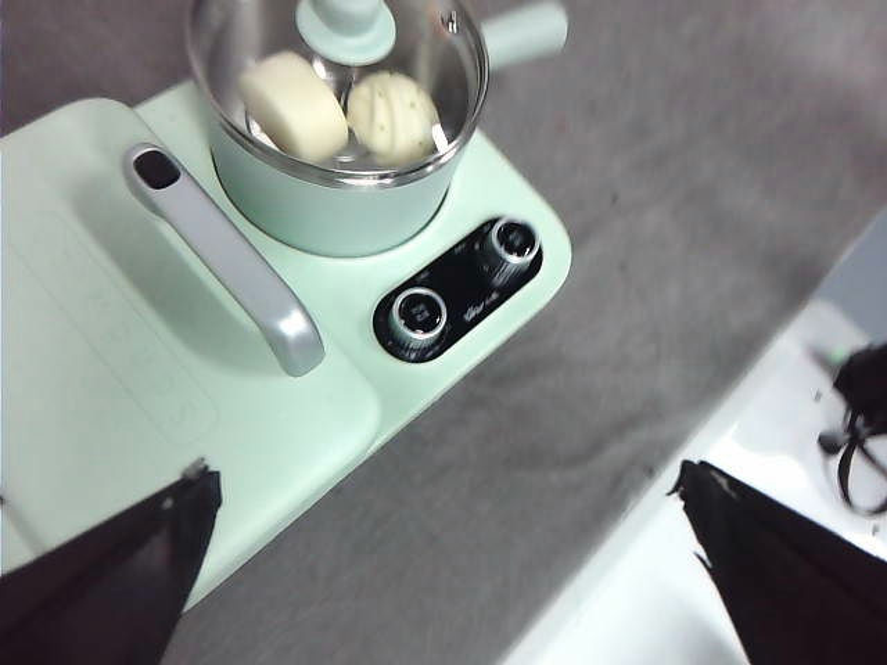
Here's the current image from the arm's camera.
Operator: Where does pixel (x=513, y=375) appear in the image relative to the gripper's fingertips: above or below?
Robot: above
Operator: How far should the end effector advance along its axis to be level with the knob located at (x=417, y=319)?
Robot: 24.7cm
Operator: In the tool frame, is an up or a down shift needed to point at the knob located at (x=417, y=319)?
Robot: down
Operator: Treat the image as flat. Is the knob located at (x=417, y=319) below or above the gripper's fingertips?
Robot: above
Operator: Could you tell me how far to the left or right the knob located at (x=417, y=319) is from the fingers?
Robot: left by 2.2cm
